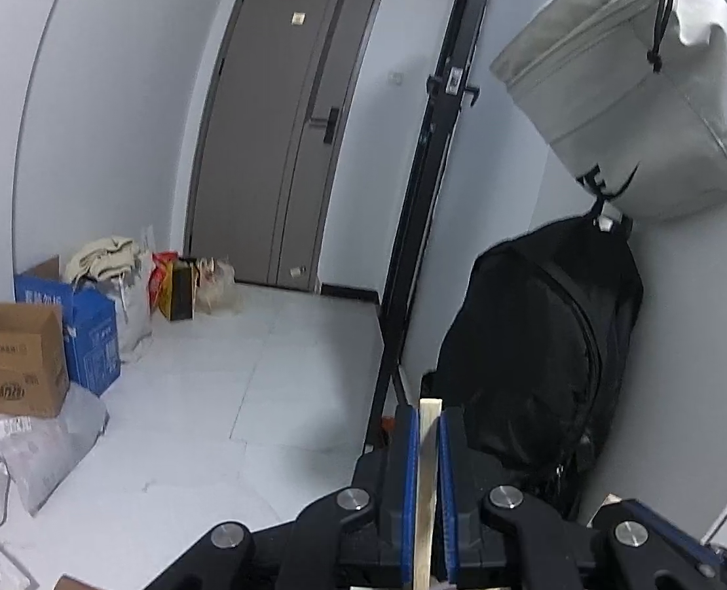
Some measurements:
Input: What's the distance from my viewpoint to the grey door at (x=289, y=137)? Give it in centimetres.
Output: 211.3 centimetres.
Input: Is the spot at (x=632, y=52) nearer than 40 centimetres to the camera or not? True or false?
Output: True.
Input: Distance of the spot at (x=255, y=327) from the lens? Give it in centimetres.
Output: 176.4 centimetres.
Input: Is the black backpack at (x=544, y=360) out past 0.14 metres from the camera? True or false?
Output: True.
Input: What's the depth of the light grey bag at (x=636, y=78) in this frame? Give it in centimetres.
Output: 21.1 centimetres.
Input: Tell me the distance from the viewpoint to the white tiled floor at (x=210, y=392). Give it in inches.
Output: 47.8 inches.
